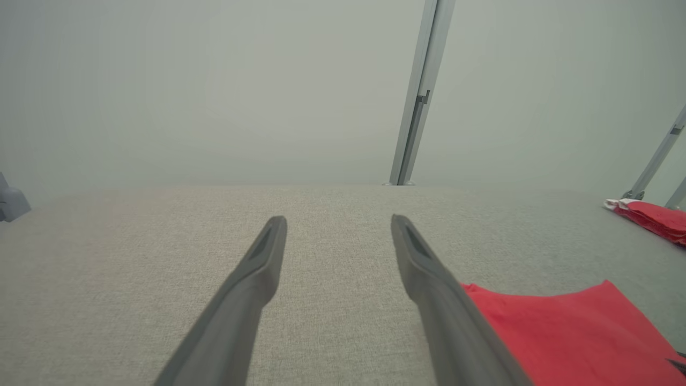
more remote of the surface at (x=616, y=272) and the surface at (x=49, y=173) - the surface at (x=49, y=173)
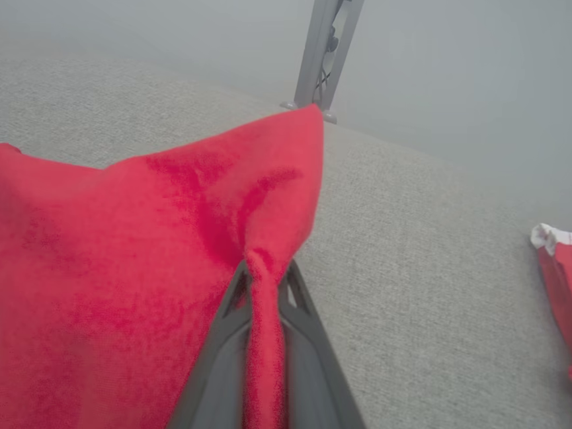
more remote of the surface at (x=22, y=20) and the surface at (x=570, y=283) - the surface at (x=22, y=20)
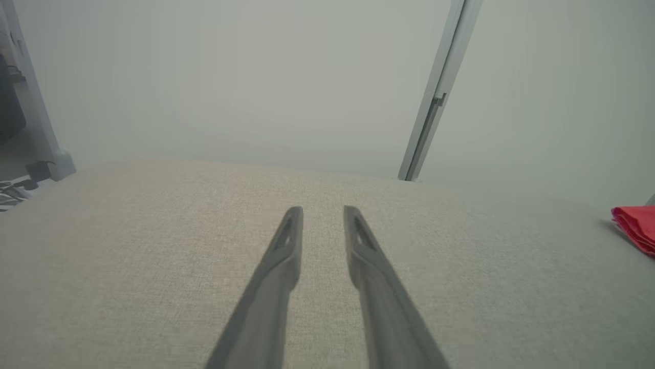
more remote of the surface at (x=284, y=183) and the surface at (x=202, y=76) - the surface at (x=202, y=76)
